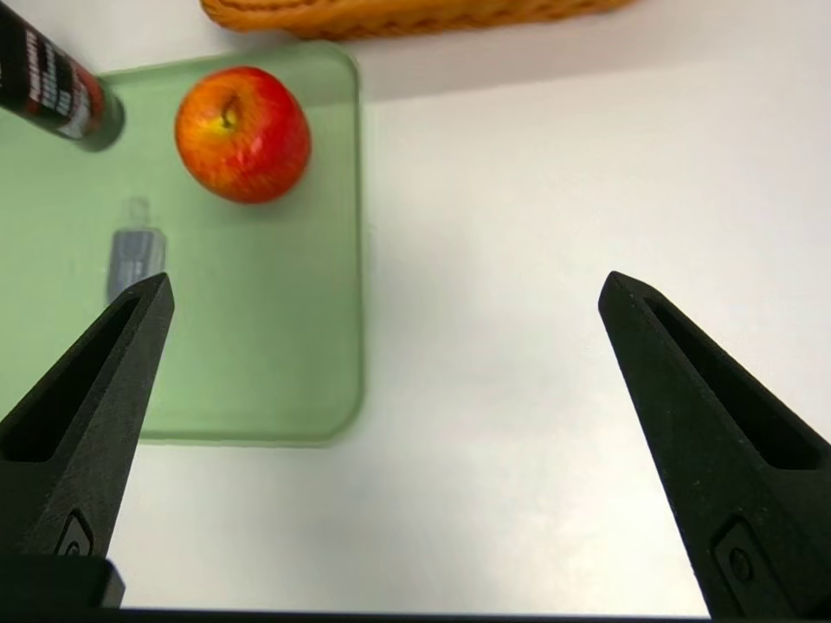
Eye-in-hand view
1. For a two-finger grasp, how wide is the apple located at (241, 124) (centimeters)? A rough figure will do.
8 cm
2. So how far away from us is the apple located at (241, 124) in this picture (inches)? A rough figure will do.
13 in
